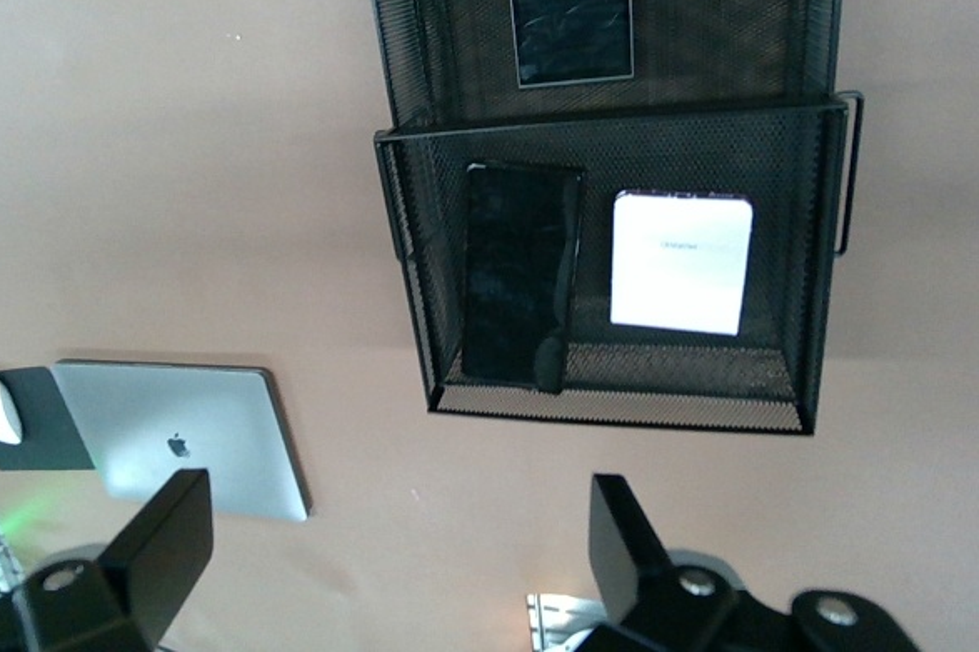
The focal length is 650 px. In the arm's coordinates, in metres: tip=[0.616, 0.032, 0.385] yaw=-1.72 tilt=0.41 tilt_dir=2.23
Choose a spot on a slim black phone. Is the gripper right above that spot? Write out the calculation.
Slim black phone: at (524, 214)
Spot straight below the gripper: (546, 191)
Error right in the image ≈ -0.013 m
Error up in the image ≈ -0.016 m
Image right, in the arm's axes = (cos(yaw), sin(yaw)) = (cos(-1.72), sin(-1.72)) = (-0.149, -0.989)
Image up, in the arm's axes = (-sin(yaw), cos(yaw)) = (0.989, -0.149)
Move = error right × image right + error up × image up = -0.013 × (-0.149, -0.989) + (-0.016) × (0.989, -0.149) = (-0.014, 0.015) m
Goal = tip + move = (0.616, 0.032) + (-0.014, 0.015) = (0.602, 0.047) m
Distance to move = √((-0.014)² + 0.015²) = 0.021 m
Lined up (within 0.02 m)? 0.021 ≥ 0.02, so no
